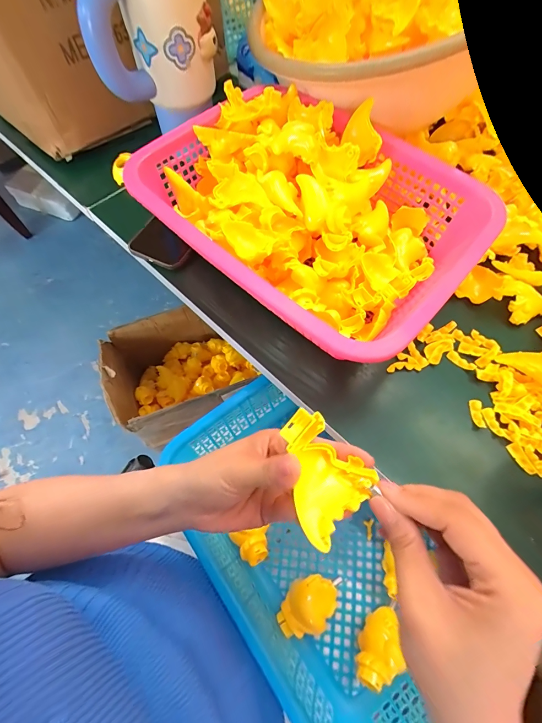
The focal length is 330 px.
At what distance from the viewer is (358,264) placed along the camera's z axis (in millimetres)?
363

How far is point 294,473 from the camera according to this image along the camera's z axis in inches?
7.70

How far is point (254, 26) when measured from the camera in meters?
0.47

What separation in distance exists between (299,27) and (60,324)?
4.514ft

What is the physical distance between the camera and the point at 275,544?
40.8cm

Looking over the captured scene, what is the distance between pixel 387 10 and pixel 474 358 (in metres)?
0.42

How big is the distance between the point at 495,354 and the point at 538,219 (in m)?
0.22

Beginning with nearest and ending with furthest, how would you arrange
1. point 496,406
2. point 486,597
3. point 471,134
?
point 486,597 → point 496,406 → point 471,134

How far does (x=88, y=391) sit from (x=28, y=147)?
0.83m

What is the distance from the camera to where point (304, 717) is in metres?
0.28

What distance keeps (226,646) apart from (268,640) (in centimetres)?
4.5

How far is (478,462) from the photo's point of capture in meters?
0.34

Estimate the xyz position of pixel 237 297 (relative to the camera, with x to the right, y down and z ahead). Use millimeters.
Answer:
(-45, -84, 438)

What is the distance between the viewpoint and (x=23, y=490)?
31.0cm

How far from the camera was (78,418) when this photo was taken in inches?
44.81

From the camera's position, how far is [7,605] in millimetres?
179

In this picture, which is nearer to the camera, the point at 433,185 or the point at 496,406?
the point at 496,406

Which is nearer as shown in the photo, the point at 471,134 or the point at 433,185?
the point at 433,185

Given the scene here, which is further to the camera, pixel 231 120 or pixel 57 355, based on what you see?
pixel 57 355

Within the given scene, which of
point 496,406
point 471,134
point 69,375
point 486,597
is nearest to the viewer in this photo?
point 486,597

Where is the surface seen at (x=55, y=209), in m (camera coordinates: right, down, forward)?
(-1.033, -0.729, 1.594)

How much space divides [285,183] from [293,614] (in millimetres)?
460

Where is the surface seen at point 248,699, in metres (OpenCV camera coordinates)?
(-0.019, 0.292, 0.286)
